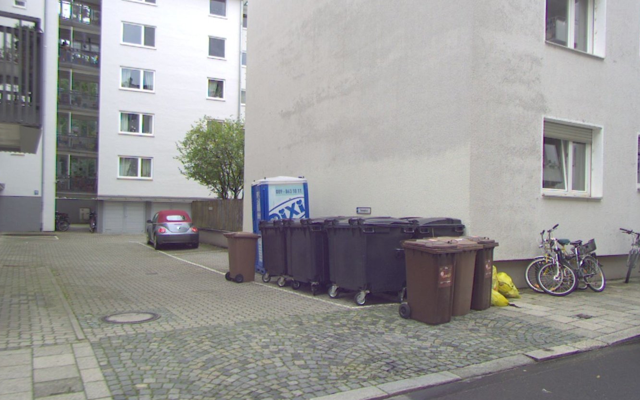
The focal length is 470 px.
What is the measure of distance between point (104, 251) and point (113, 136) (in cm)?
1589

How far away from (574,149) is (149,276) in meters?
9.89

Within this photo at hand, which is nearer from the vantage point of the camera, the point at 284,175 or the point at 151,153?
the point at 284,175

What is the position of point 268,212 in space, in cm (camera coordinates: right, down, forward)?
(-123, 29, 1115)

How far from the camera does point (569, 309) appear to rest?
7181 mm

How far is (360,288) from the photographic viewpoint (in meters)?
7.31

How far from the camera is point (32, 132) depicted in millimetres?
5610

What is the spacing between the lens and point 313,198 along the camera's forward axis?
1254cm

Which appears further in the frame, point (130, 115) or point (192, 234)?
point (130, 115)

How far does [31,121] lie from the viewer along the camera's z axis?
17.1ft

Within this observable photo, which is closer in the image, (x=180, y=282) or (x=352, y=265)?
(x=352, y=265)

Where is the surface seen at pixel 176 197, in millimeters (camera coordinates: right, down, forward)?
(-9605, -157, 30966)

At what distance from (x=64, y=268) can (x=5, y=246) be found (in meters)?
6.75

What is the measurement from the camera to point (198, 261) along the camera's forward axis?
13516 mm

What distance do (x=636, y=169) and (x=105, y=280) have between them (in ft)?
40.8

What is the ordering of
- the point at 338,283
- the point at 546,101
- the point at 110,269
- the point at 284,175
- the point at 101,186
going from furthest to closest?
1. the point at 101,186
2. the point at 284,175
3. the point at 110,269
4. the point at 546,101
5. the point at 338,283

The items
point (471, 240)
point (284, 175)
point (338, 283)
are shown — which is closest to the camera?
point (471, 240)

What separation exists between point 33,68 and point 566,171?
9.77 metres

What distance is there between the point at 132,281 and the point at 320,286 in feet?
13.4

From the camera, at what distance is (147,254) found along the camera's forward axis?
1565cm

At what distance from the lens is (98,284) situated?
29.6 feet

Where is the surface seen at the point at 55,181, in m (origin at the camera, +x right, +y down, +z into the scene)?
(-19.32, -1.28, 33.47)

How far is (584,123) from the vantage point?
33.6 feet
